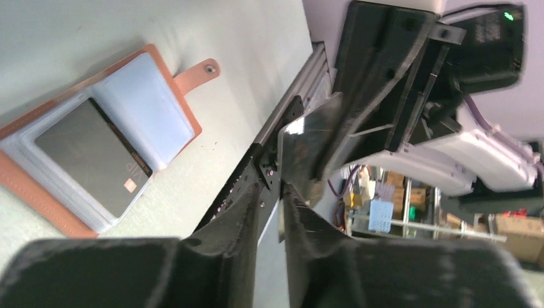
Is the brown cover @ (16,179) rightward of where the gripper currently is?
No
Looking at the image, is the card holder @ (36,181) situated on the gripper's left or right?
The answer is left.
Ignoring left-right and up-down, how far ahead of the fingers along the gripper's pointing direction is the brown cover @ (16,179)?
2.0 centimeters.
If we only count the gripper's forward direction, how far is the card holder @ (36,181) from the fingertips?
Approximately 2.3 centimeters.
